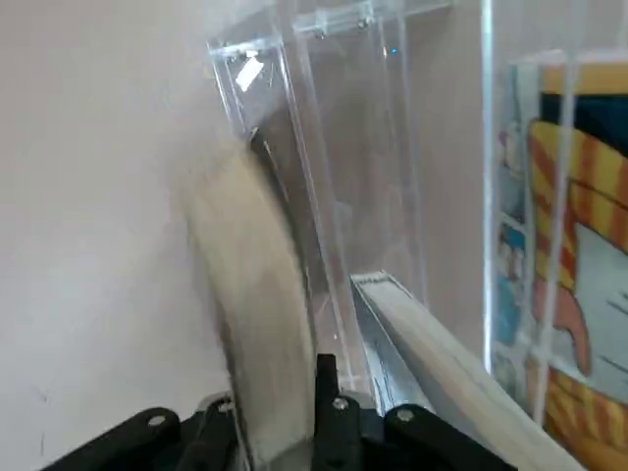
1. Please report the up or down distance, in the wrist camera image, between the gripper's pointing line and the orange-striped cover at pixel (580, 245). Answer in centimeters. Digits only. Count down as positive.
-5.9
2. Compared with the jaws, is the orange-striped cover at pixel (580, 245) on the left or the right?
right
